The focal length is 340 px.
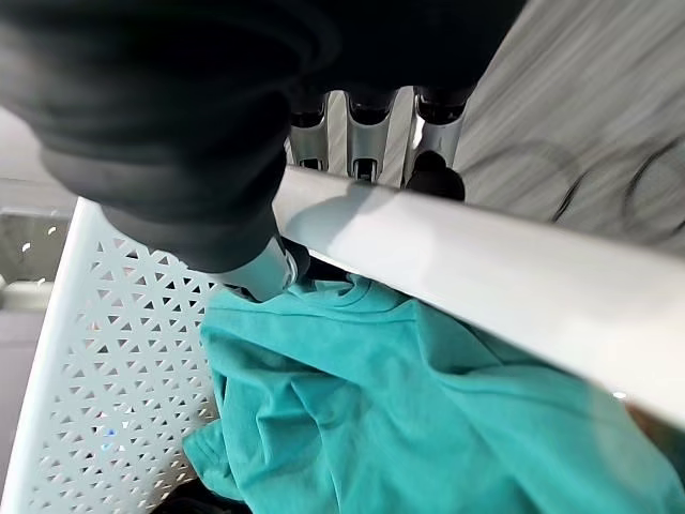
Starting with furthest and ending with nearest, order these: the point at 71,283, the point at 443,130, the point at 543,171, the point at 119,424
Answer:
the point at 543,171, the point at 119,424, the point at 71,283, the point at 443,130

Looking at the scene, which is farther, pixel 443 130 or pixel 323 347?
pixel 323 347

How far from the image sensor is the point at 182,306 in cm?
19.7

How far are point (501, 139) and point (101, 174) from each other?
2.815 feet

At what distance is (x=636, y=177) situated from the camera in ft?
1.803

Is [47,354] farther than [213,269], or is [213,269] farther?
[47,354]

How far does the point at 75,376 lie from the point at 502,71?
925mm

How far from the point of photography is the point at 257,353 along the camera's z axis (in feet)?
0.651

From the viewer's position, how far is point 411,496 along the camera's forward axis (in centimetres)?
14.8

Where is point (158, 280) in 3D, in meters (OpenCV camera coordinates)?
(-0.088, 0.004, 0.179)

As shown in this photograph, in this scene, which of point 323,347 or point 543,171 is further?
point 543,171

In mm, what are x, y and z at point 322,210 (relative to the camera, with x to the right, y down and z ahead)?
(-1, -22, 120)

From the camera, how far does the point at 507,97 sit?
0.739 metres

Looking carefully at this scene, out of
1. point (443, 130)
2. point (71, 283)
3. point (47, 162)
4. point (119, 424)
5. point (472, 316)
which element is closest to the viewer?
point (47, 162)

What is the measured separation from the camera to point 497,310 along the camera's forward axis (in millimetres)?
87

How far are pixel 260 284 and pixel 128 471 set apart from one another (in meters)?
0.210

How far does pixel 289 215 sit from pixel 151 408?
16.4cm

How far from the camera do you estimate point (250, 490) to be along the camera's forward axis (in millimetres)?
190

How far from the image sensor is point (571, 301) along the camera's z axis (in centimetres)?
7.7

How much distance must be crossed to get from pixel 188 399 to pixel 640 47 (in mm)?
820

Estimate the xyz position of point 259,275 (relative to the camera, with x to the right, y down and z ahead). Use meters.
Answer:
(-0.021, 0.001, 0.108)

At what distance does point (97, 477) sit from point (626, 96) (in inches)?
33.39

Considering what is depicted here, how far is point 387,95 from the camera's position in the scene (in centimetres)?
11.0
